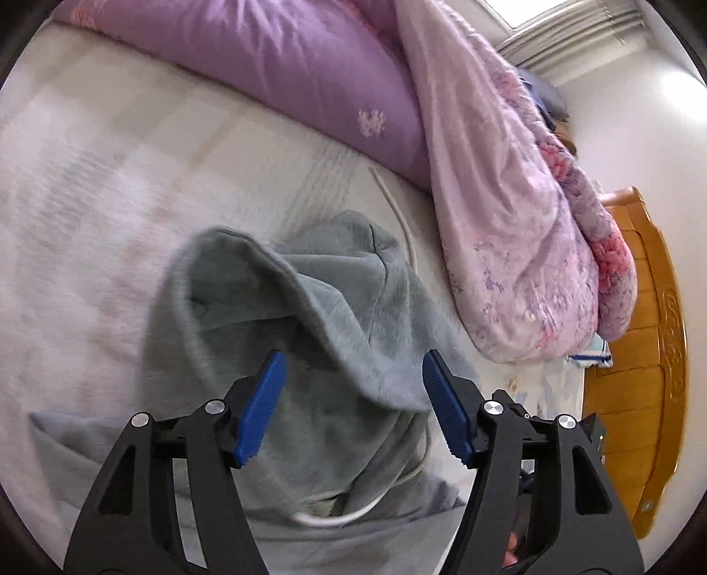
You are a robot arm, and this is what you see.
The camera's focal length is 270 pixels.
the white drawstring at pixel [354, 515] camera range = 0.17 m
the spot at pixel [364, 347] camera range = 0.18 m
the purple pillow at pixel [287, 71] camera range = 0.21 m
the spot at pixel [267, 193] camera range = 0.23 m
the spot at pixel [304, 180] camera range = 0.25 m
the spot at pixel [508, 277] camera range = 0.35 m
